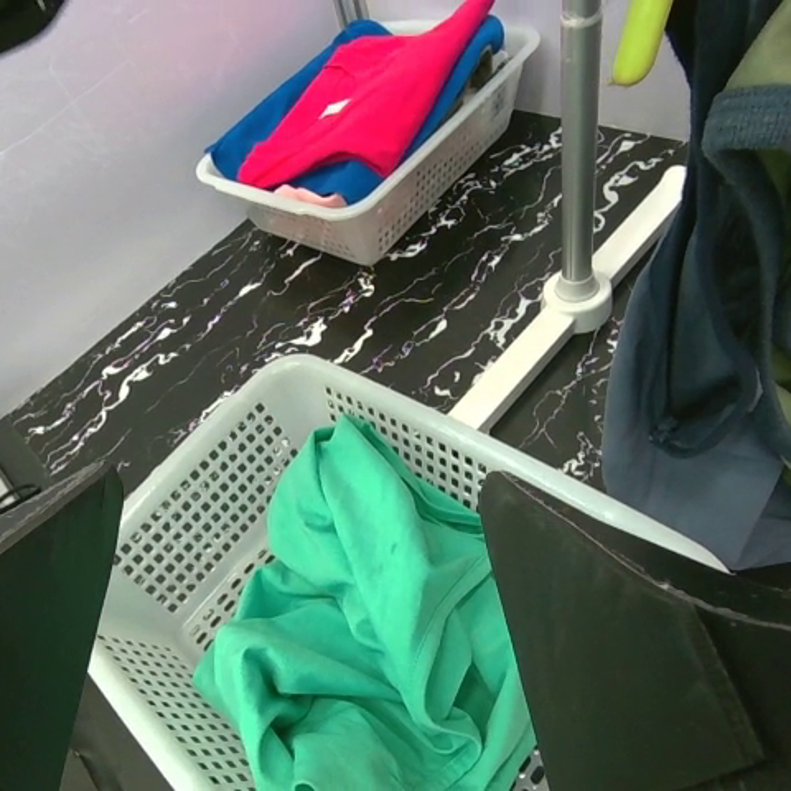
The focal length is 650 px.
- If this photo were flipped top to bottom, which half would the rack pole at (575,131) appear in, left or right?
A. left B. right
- B.
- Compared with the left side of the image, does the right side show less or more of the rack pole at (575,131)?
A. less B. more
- B.
